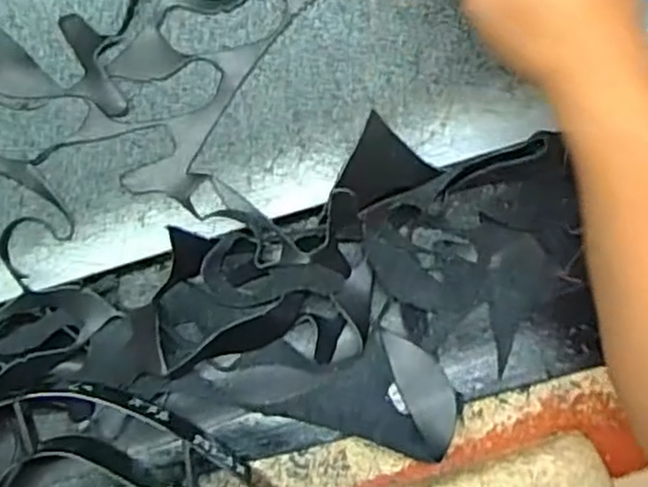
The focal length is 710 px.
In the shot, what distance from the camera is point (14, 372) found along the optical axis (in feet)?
1.455

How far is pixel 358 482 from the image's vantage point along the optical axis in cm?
45.7

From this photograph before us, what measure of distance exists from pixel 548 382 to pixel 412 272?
10.8 cm

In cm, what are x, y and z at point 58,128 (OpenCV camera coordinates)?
(-16.4, -7.1, 42.6)

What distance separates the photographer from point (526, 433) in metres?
0.460

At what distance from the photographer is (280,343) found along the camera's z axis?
1.525ft

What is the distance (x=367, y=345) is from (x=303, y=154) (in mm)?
129

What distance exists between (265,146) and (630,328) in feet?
0.734

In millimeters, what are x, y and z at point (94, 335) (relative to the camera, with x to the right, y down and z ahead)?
(-147, 59, 440)

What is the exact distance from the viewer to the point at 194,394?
461 mm

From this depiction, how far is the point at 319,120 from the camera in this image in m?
0.433

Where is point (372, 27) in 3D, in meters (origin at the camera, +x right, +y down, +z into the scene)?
(0.028, -0.130, 0.432)

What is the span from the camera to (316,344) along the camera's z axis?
1.499 ft

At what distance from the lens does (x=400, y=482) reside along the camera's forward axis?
1.489 ft

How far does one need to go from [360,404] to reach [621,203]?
19.7 centimetres

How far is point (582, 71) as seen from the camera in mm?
337

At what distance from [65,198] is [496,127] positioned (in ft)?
0.874

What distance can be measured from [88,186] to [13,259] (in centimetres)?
6.4
